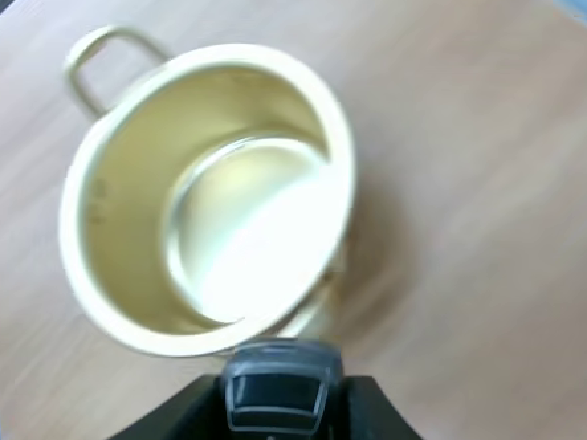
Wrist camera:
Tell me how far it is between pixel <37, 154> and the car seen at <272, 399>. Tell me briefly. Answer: About 15.3 in apart.
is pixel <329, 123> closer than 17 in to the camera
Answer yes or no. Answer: yes
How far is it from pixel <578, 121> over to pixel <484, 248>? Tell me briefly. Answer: roughly 3.5 in
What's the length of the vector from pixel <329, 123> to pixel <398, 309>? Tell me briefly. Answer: Best guess: 4.2 in.
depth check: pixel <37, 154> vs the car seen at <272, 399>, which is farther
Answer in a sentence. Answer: I think pixel <37, 154>.
